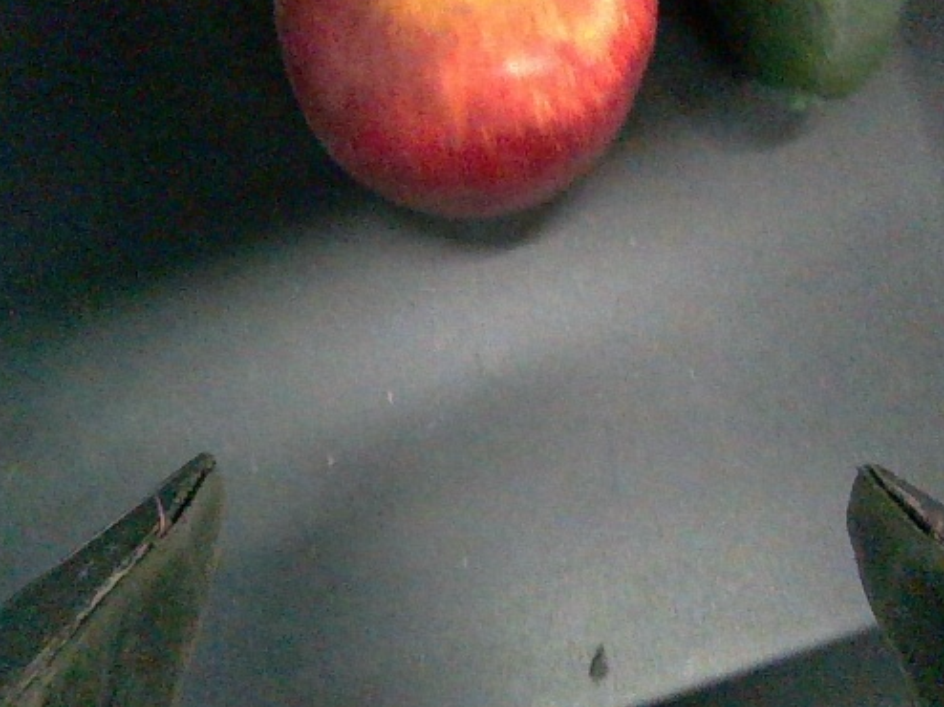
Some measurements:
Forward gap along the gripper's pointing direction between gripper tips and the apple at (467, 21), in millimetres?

The forward offset of the apple at (467, 21) from the gripper's fingertips along the approach axis is 55 mm.

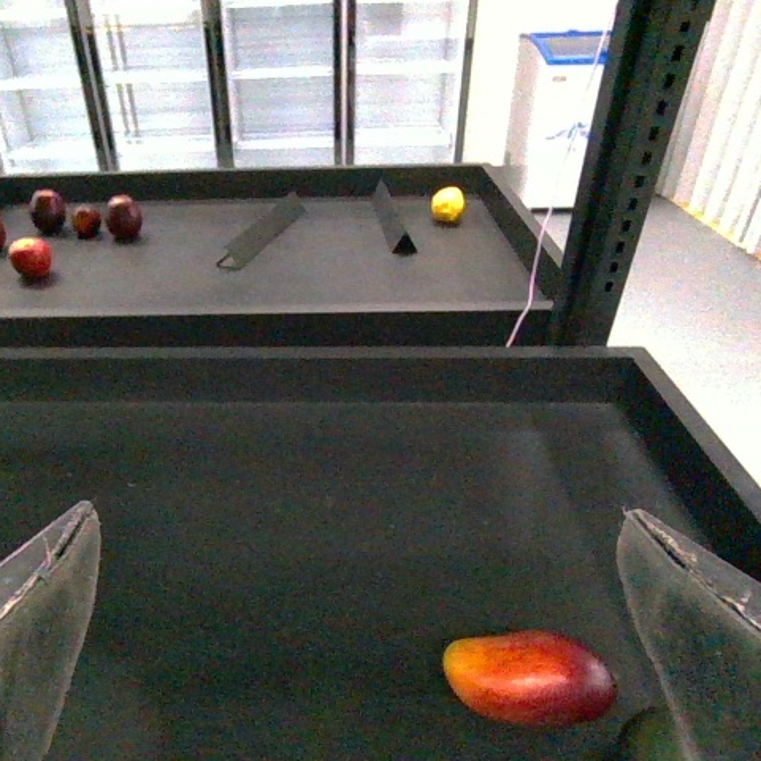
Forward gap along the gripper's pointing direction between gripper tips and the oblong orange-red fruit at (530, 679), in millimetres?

The forward offset of the oblong orange-red fruit at (530, 679) from the gripper's fingertips along the approach axis is 213 mm.

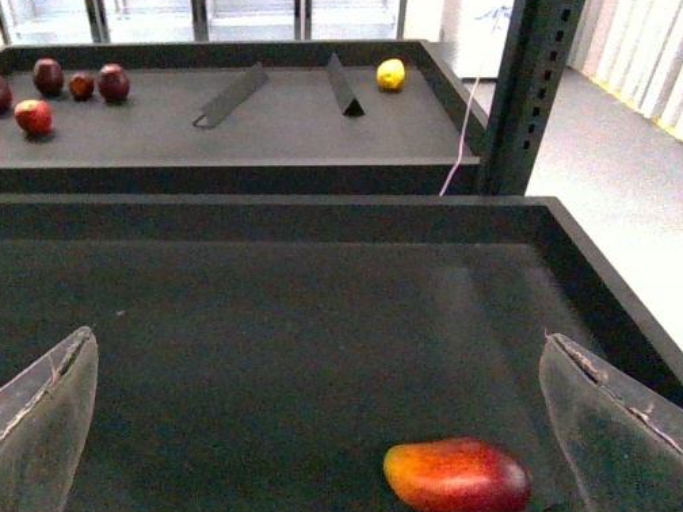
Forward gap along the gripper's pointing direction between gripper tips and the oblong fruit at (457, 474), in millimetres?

The forward offset of the oblong fruit at (457, 474) from the gripper's fingertips along the approach axis is 217 mm.

